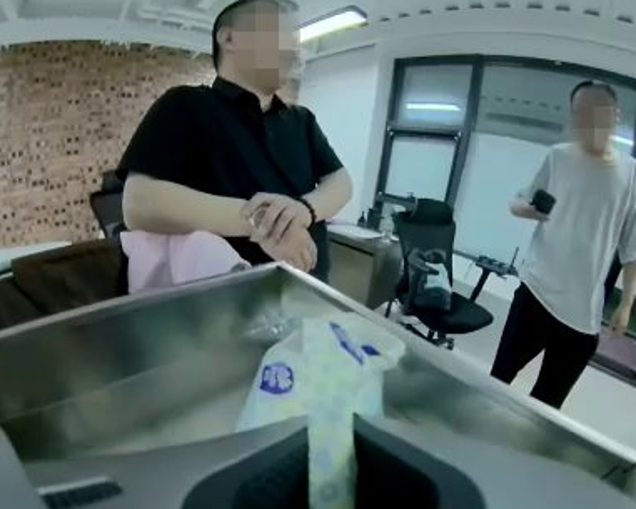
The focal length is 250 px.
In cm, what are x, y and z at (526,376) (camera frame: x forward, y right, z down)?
(134.3, 151.5, 86.4)

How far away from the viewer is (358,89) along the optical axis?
2623 millimetres

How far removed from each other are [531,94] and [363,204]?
2041 mm

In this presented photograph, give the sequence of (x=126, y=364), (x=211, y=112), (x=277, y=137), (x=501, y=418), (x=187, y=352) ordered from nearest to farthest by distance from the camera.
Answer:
(x=501, y=418), (x=126, y=364), (x=187, y=352), (x=211, y=112), (x=277, y=137)

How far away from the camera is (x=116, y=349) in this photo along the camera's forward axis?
0.172 metres

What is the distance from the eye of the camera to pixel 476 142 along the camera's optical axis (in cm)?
206.8

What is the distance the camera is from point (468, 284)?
1.867 meters

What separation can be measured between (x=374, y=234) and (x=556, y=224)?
129.9 centimetres

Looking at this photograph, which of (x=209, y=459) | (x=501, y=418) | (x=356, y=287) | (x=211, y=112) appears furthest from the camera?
(x=356, y=287)

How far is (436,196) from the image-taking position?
2416mm

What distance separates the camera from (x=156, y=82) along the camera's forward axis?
2.184m

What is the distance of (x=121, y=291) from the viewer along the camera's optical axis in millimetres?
404

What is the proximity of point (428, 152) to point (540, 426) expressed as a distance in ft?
9.137

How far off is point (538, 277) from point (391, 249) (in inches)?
41.46

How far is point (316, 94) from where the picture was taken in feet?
9.975

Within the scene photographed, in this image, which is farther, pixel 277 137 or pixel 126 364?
pixel 277 137

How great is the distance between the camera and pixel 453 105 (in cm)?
214.5

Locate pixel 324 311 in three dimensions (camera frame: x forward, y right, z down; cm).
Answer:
(23.3, 0.6, 5.3)

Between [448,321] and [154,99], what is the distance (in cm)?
331.5

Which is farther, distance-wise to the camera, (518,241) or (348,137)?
(348,137)

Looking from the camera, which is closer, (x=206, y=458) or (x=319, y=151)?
(x=206, y=458)

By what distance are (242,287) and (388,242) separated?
1.674m

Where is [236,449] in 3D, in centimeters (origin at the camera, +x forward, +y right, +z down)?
(6.8, -2.9, 6.4)
